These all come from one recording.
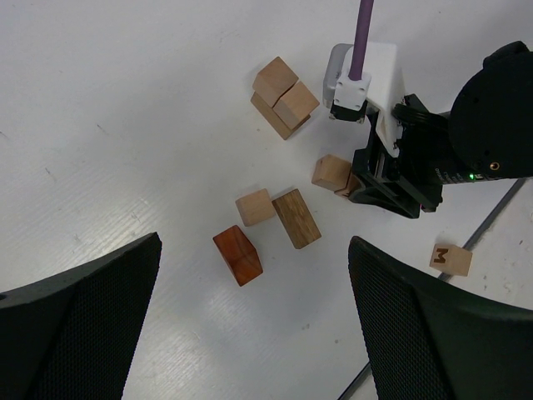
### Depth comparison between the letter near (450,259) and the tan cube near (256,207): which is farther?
the letter

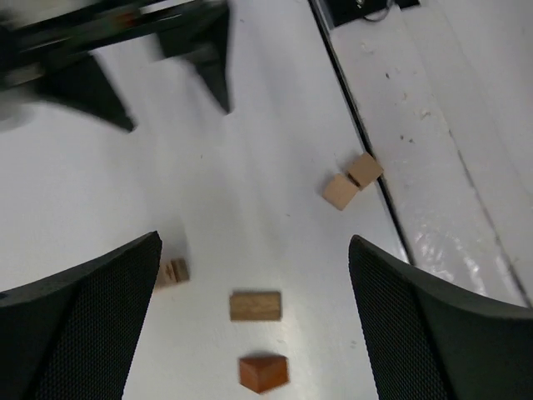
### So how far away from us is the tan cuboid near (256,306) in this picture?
about 37.8 cm

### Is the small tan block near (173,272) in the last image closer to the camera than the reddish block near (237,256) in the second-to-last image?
no

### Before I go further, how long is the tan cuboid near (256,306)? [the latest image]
about 6.0 cm

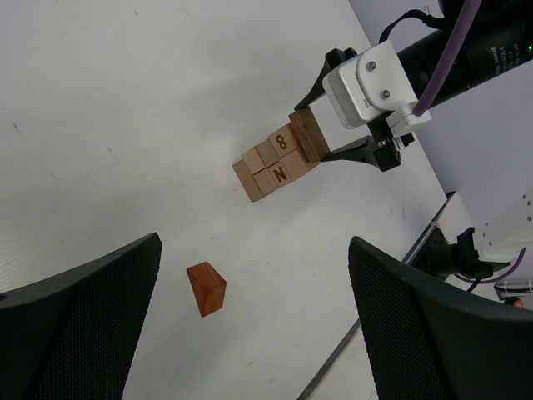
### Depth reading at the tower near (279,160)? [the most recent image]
about 40.0 cm

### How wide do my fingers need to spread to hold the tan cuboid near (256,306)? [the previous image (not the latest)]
about 3.4 cm

